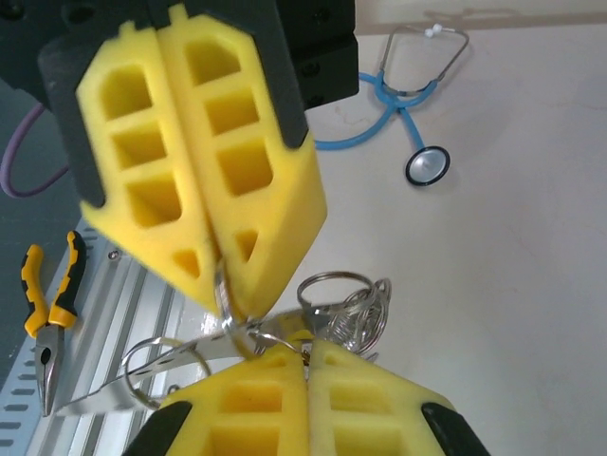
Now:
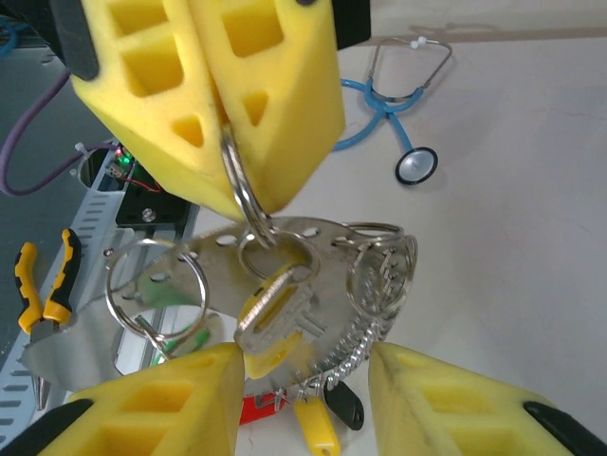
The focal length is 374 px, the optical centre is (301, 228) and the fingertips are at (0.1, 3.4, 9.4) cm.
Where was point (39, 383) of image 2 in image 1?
[44, 388]
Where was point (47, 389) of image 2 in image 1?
[53, 396]
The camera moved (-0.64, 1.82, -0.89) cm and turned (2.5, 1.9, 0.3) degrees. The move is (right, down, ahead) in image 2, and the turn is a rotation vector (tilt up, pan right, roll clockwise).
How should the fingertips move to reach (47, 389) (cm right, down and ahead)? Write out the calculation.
Match in image 1: (53, 396)
Lens distortion: small
Without the rotation = (53, 396) rotated by (-2.5, -1.9, -0.3) degrees = (30, 422)
Disparity in y = 422 - 389 = 33 px
Pixels from centre = 422 - 228 = 194 px
Depth = (focal length * move down - pixels from centre * move ahead) / disparity = (374 * 1.82 - 194 * (-0.89)) / 33 = (680.68 - (-172.66)) / 33 = 853.34 / 33 = 25.9 cm
Right of the camera ≈ -17.8 cm
Down from the camera ≈ 11.3 cm
From the fingertips = (right, down, depth) - fingertips = (-17.8, 11.3, 25.9) - (0.1, 3.4, 9.4) = (-17.9, 7.9, 16.5) cm
Would the fingertips close on that exact spot? no
